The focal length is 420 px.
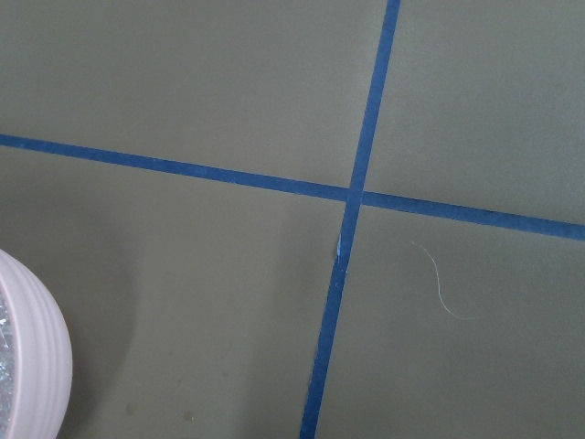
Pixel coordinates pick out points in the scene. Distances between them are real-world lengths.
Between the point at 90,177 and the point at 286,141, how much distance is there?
0.538 ft

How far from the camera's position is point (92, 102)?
362 mm

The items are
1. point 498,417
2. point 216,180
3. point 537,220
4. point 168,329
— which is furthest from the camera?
point 216,180

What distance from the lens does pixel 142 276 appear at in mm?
318

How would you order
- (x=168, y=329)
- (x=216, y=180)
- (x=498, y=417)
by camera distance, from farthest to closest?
(x=216, y=180), (x=168, y=329), (x=498, y=417)

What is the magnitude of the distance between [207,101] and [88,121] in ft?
0.351

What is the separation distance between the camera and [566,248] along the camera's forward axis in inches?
10.78

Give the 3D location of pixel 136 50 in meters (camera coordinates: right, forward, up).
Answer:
(-0.136, 0.367, 0.145)

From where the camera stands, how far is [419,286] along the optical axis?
28.4 centimetres

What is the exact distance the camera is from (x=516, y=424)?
25.6 centimetres

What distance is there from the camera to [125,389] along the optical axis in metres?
0.301

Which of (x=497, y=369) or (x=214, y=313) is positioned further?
(x=214, y=313)

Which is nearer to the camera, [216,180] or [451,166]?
[451,166]

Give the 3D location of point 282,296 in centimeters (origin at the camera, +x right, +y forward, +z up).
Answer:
(-0.8, 29.7, -5.5)

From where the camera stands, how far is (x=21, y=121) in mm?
371

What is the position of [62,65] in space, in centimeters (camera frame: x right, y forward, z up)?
(-20.7, 37.7, 13.7)

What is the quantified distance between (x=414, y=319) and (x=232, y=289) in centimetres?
12.7

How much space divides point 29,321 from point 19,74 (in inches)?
10.35

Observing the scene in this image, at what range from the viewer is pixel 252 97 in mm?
337

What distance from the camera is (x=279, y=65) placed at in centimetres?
33.9

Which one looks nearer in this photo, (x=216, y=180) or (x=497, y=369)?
(x=497, y=369)

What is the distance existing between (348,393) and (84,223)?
23.9 centimetres

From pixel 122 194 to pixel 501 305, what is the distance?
0.946ft
